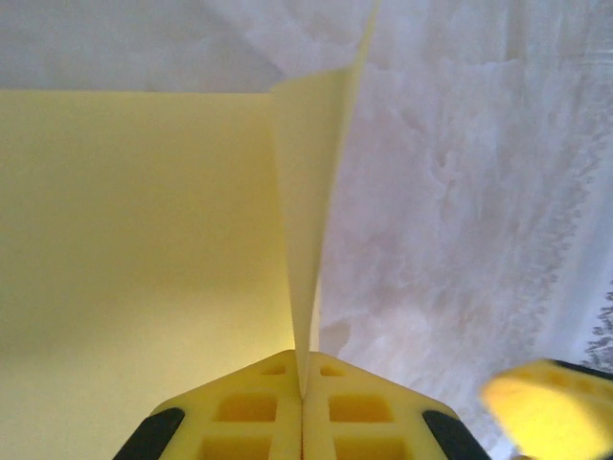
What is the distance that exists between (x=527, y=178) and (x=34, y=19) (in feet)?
1.00

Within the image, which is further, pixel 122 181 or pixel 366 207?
pixel 366 207

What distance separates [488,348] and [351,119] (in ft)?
0.96

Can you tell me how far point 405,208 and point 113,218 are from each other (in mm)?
126

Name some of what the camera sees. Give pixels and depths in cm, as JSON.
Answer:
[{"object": "flat wing", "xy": [134, 241], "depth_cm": 9.1}]

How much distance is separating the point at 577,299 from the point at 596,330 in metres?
0.05

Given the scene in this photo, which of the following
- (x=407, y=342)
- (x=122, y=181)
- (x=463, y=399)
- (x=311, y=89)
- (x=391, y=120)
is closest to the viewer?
(x=122, y=181)

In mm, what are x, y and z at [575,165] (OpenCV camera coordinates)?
(276, -68, 374)

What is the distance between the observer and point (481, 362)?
13.13 inches

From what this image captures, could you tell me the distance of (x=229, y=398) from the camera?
70mm

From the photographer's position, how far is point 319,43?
11.3cm

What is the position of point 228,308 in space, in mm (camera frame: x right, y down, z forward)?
(-22, 23, 116)

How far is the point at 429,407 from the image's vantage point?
0.06 m

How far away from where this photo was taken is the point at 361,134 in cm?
13.8

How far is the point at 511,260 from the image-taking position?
1.020ft

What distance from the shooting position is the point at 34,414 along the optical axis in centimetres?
8.6

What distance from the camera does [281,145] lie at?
115mm

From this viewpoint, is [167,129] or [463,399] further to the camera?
[463,399]
